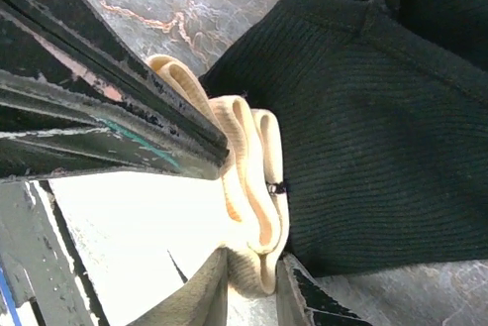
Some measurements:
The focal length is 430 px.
How far ahead of your fingertips is the black cloth at 467,90, counting only the way the gripper faces in inches? Leave out the unit. 0.4
Should you shift left or right to be lined up with the black cloth at 467,90? right
